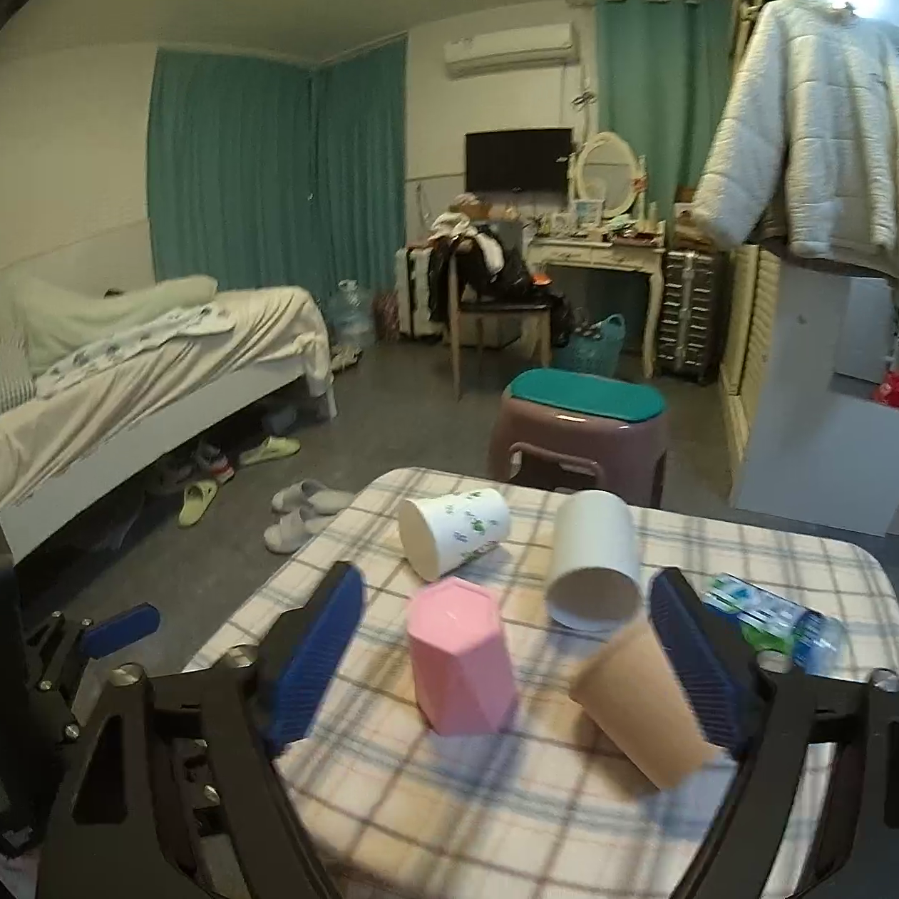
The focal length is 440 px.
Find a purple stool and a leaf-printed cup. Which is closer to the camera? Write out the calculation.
Purple stool: pixel (580, 429), depth: about 76.0 cm
Leaf-printed cup: pixel (453, 532), depth: about 34.0 cm
Comparison: 34.0 < 76.0
Closer: leaf-printed cup
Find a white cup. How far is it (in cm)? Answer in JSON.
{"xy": [594, 561], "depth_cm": 28.7}
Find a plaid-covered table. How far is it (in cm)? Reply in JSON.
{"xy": [480, 814], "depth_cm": 18.8}
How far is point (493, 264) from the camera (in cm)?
172.9
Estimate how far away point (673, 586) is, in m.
0.10
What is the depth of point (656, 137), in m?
2.00
